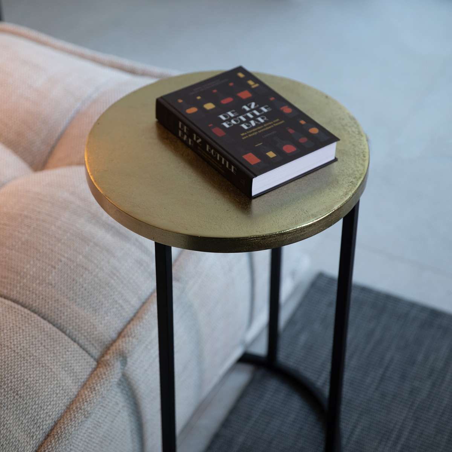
What is the distance between the camera and the hardcover book at (246, 131)? Answer in cm.

~108.3 cm

Find the distance between the book spine and the camera. Answer in cm.

~109.0 cm

The spot at pixel (302, 372) or the spot at pixel (231, 142), which one's closer?

the spot at pixel (231, 142)

I'd like the distance from the camera to the round gold tabletop. Answer in cm.

~105.5 cm

the spot at pixel (114, 129) further than 200 cm from cam
Yes or no?

no

Less than 80 cm between the lens and the spot at pixel (14, 338)? Yes or no?

no

Say how far the round gold tabletop at (200, 191) is from the hardcover book at (246, 131). Answer in cm.

~10.0 cm

